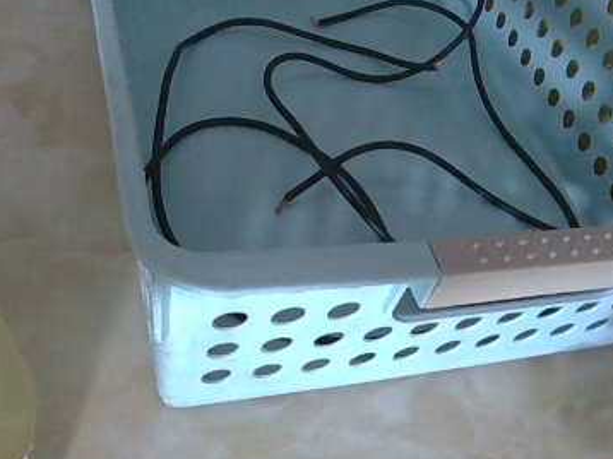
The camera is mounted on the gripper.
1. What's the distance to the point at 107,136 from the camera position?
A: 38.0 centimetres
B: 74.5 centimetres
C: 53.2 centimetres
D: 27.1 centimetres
D
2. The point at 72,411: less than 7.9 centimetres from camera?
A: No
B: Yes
A
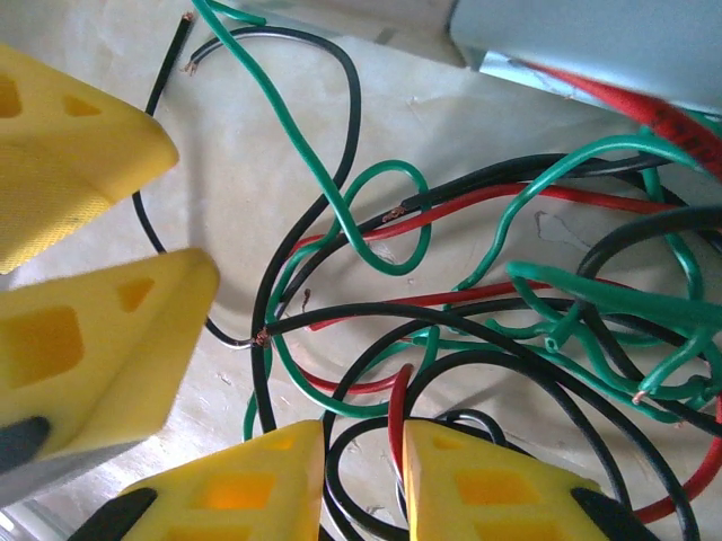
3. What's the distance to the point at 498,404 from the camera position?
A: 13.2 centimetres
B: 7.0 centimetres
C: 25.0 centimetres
A
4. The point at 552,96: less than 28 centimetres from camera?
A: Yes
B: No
A
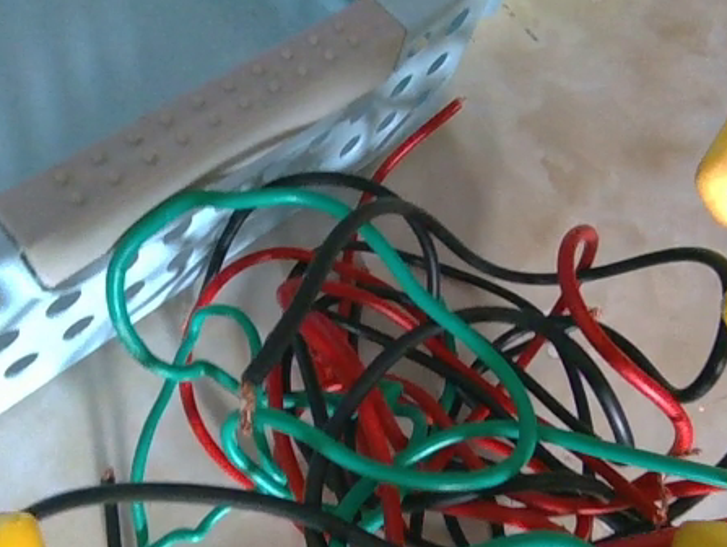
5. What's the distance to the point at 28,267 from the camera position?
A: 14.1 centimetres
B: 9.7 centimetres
B
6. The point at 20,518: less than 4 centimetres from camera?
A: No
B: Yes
A
